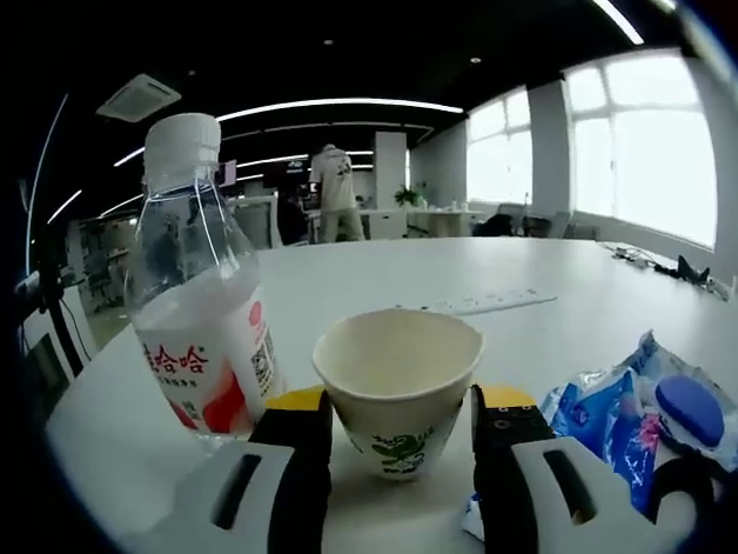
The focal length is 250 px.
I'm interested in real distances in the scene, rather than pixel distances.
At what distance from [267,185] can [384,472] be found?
327.6cm

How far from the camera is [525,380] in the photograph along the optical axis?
16.6cm

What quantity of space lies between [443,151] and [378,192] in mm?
1684

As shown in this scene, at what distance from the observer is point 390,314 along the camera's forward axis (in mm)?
136

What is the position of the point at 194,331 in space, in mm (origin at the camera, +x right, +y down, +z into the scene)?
(-54, 16, 61)

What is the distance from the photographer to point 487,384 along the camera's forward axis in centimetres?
17.3

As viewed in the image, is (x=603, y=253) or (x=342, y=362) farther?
(x=603, y=253)

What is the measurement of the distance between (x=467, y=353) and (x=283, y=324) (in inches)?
9.60

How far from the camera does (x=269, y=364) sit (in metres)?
0.09

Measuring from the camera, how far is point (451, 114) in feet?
12.98

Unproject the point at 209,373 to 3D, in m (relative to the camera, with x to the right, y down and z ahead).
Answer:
(-0.053, 0.030, 0.064)

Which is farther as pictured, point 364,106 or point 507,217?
point 364,106

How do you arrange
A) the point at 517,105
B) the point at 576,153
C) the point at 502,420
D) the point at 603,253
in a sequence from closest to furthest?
the point at 502,420
the point at 603,253
the point at 576,153
the point at 517,105

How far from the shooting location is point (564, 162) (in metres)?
1.85

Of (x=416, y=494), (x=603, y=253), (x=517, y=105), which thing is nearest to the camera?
(x=416, y=494)

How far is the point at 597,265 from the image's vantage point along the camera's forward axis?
1.616 ft

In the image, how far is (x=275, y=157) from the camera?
508.0 centimetres

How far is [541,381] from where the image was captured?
16.0cm

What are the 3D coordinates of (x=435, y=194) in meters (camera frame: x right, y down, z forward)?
(1.470, -1.869, 5.277)

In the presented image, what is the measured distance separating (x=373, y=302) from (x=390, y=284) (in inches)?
3.28

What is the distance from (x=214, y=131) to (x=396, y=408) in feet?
0.39

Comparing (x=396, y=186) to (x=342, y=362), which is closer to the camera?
(x=342, y=362)

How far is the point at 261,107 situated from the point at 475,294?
161.25 inches
